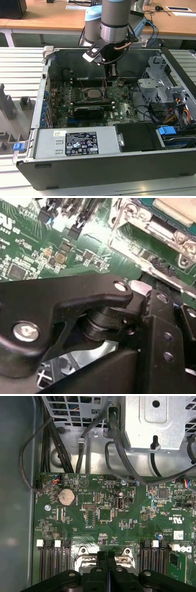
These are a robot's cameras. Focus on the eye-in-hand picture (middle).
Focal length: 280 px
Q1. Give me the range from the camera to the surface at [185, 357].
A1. About 10.3 cm from the camera.

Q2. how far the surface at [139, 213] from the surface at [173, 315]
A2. My estimate is 8.1 cm.

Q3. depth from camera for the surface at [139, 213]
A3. Around 17.5 cm.

